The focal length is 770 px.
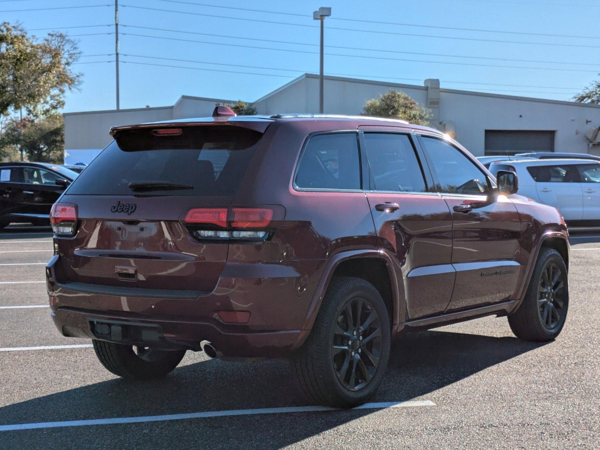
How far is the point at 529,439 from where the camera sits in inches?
161

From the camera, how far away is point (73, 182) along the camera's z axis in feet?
15.6

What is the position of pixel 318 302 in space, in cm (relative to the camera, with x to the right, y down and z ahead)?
(10, 43, 430)

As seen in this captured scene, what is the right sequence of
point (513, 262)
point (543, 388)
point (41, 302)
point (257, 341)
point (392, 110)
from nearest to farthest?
point (257, 341) → point (543, 388) → point (513, 262) → point (41, 302) → point (392, 110)

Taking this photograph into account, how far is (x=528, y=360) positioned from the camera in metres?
5.90

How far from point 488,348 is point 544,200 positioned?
11504 mm

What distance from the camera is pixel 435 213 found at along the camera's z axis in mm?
5309

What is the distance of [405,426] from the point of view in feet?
14.1

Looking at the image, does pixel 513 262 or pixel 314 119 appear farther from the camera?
pixel 513 262

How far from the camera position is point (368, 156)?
5.06 meters

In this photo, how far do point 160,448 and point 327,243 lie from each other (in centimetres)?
141

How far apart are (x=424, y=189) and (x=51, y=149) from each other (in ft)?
255

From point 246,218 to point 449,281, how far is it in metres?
1.95

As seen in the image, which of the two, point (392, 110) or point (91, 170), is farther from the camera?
point (392, 110)

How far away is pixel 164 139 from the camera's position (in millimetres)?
4613

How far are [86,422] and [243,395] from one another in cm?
104

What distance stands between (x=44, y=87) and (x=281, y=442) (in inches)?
1234

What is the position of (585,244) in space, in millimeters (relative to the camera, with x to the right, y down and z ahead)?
(5801, 399, 15641)

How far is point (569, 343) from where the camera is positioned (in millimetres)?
6488

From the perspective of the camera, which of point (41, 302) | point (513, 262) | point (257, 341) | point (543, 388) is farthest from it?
point (41, 302)

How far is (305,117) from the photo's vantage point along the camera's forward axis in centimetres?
477

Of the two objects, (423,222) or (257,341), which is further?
(423,222)

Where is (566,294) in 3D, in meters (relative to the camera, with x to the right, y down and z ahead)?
(2.37, 0.62, 6.86)
